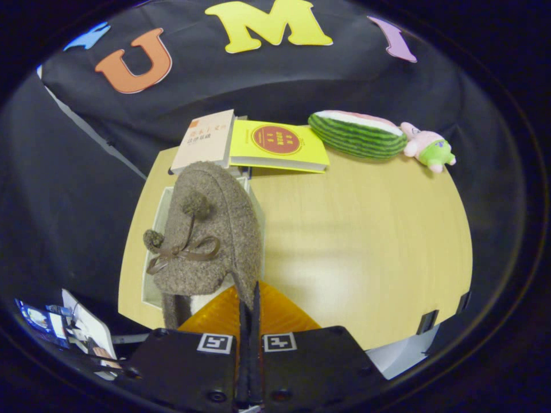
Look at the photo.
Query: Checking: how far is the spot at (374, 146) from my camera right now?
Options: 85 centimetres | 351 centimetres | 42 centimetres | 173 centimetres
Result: 42 centimetres
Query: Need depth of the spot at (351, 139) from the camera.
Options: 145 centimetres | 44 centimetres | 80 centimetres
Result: 44 centimetres
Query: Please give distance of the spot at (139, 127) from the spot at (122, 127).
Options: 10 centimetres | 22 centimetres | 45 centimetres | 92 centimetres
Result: 10 centimetres
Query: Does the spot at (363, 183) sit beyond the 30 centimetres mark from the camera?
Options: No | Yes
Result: Yes
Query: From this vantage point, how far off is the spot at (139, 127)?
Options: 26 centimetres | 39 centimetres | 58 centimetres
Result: 58 centimetres
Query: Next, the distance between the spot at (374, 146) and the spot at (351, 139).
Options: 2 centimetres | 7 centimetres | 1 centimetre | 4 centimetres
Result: 7 centimetres
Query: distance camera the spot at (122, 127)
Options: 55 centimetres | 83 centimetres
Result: 55 centimetres
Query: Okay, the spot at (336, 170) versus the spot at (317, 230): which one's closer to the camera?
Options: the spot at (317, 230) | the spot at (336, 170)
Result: the spot at (317, 230)
